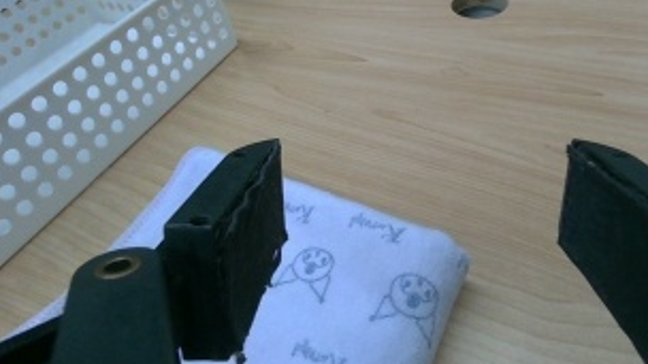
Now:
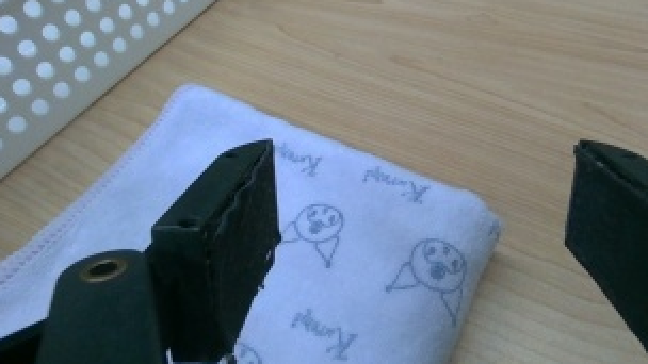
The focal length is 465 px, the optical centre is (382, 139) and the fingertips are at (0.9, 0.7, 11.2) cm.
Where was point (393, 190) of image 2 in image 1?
[374, 233]
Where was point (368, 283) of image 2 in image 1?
[355, 314]
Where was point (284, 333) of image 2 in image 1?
[286, 361]
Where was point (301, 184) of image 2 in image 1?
[297, 231]
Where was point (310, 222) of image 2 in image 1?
[305, 264]
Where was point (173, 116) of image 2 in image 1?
[185, 175]
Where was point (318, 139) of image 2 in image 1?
[310, 190]
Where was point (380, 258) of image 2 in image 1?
[364, 292]
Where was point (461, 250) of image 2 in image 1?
[433, 281]
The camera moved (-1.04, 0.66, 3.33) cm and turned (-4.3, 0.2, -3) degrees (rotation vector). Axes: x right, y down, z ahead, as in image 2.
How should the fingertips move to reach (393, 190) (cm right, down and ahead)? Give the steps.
Same point in image 1: (374, 233)
Lens distortion: small
With the camera's turn undone = (374, 233) rotated by (4.3, -0.2, 3) degrees = (369, 197)
Shift in x = 369 - 393 = -24 px
Pixels from centre = 369 - 382 = -13 px
Depth = (focal length * move right - pixels from centre * move ahead) / shift = (465 * (-1.04) - (-13) * 3.33) / (-24) = (-483.6 - (-43.29)) / (-24) = -440.31 / (-24) = 18.3 cm
Right of the camera = (x - centre x) * depth / focal length = (393 - 382) * 18.3 / 465 = 0.4 cm
Down from the camera = (y - centre y) * depth / focal length = (190 - 139) * 18.3 / 465 = 2.0 cm
From the fingertips = (right, down, depth) - fingertips = (0.4, 2.0, 18.3) - (0.9, 0.7, 11.2) = (-0.5, 1.3, 7.1) cm
Between the fingers? no
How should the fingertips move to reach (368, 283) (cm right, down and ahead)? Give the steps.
Same point in image 1: (355, 314)
Lens distortion: small
With the camera's turn undone = (355, 314) rotated by (4.3, -0.2, 3) degrees = (346, 274)
Shift in x = 346 - 368 = -22 px
Pixels from centre = 346 - 382 = -36 px
Depth = (focal length * move right - pixels from centre * move ahead) / shift = (465 * (-1.04) - (-36) * 3.33) / (-22) = (-483.6 - (-119.88)) / (-22) = -363.72 / (-22) = 16.5 cm
Right of the camera = (x - centre x) * depth / focal length = (368 - 382) * 16.5 / 465 = -0.5 cm
Down from the camera = (y - centre y) * depth / focal length = (283 - 139) * 16.5 / 465 = 5.1 cm
From the fingertips = (right, down, depth) - fingertips = (-0.5, 5.1, 16.5) - (0.9, 0.7, 11.2) = (-1.4, 4.4, 5.3) cm
Between the fingers? no
